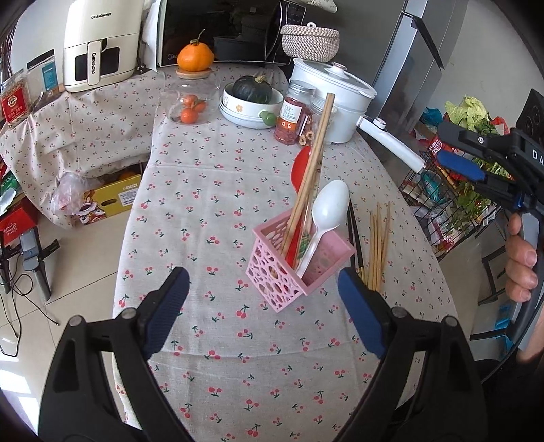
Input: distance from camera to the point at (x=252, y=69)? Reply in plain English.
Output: I'd say 58.5 centimeters.
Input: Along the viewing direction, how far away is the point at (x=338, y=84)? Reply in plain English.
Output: Looks like 36.8 centimeters.
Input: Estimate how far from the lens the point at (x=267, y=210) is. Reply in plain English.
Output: It's 33.6 centimeters away.
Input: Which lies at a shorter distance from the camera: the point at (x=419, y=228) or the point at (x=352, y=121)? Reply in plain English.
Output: The point at (x=419, y=228), it seems.
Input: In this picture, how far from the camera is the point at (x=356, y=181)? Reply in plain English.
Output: 44.3 centimeters, roughly.
